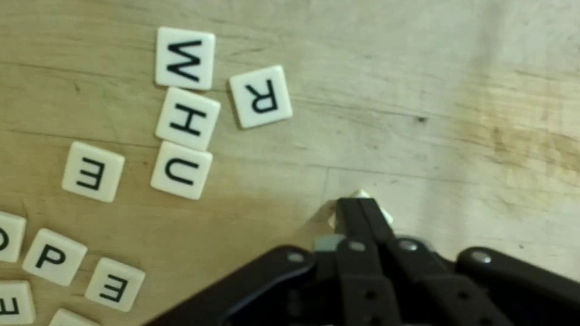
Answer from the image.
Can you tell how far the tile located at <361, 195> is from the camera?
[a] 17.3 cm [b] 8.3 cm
[a]
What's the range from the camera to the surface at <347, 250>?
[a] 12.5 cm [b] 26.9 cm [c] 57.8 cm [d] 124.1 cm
[a]
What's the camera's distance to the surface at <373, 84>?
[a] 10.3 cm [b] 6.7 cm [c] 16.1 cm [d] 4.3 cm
[c]
